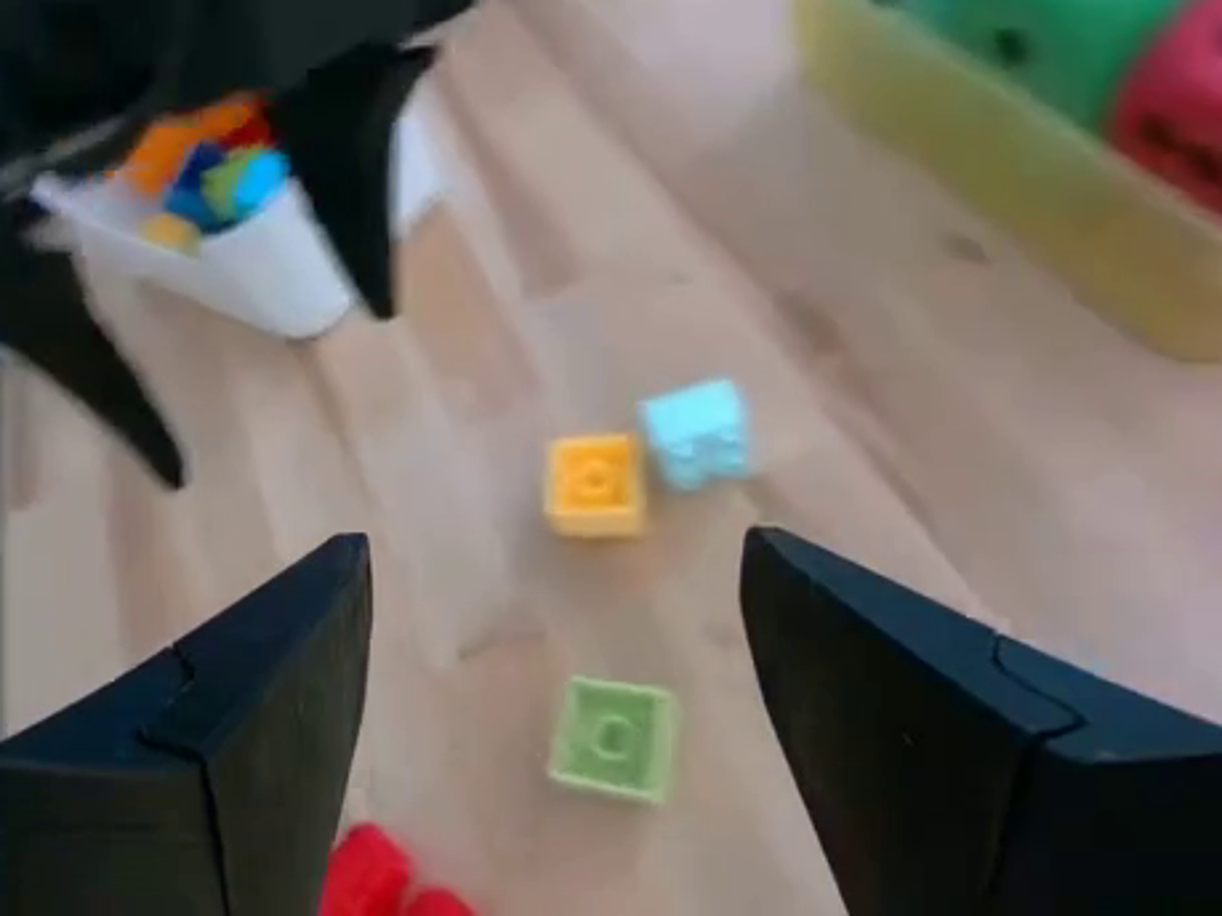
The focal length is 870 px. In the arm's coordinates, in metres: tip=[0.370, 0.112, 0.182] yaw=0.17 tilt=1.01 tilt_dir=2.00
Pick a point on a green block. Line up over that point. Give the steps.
Green block: pixel (613, 746)
Spot straight below the gripper: (771, 833)
Gap right in the picture ~ -0.040 m
Gap up in the picture ~ 0.024 m
Picture right, in the arm's axes = (cos(yaw), sin(yaw)) = (cos(0.17), sin(0.17)) = (0.986, 0.169)
Picture up, in the arm's axes = (-sin(yaw), cos(yaw)) = (-0.169, 0.986)
Move = gap right * picture right + gap up * picture up = -0.040 * (0.986, 0.169) + 0.024 * (-0.169, 0.986) = (-0.043, 0.017) m
New position = tip + move = (0.370, 0.112) + (-0.043, 0.017) = (0.327, 0.129) m
Length of the move = sqrt((-0.043)**2 + 0.017**2) = 0.046 m
Lined up before moving (within 0.02 m)? 0.046 >= 0.02, so no
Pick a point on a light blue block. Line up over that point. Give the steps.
Light blue block: pixel (690, 419)
Spot straight below the gripper: (771, 833)
Gap right in the picture ~ -0.002 m
Gap up in the picture ~ 0.129 m
Picture right, in the arm's axes = (cos(yaw), sin(yaw)) = (cos(0.17), sin(0.17)) = (0.986, 0.169)
Picture up, in the arm's axes = (-sin(yaw), cos(yaw)) = (-0.169, 0.986)
Move = gap right * picture right + gap up * picture up = -0.002 * (0.986, 0.169) + 0.129 * (-0.169, 0.986) = (-0.024, 0.127) m
New position = tip + move = (0.370, 0.112) + (-0.024, 0.127) = (0.346, 0.239) m
Length of the move = sqrt((-0.024)**2 + 0.127**2) = 0.129 m
Lined up before moving (within 0.02 m)? 0.129 >= 0.02, so no
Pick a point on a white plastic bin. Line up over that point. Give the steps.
White plastic bin: pixel (264, 275)
Spot straight below the gripper: (771, 833)
Gap right in the picture ~ -0.171 m
Gap up in the picture ~ 0.226 m
Picture right, in the arm's axes = (cos(yaw), sin(yaw)) = (cos(0.17), sin(0.17)) = (0.986, 0.169)
Picture up, in the arm's axes = (-sin(yaw), cos(yaw)) = (-0.169, 0.986)
Move = gap right * picture right + gap up * picture up = -0.171 * (0.986, 0.169) + 0.226 * (-0.169, 0.986) = (-0.207, 0.194) m
New position = tip + move = (0.370, 0.112) + (-0.207, 0.194) = (0.163, 0.306) m
Length of the move = sqrt((-0.207)**2 + 0.194**2) = 0.284 m
Lined up before moving (within 0.02 m)? 0.284 >= 0.02, so no
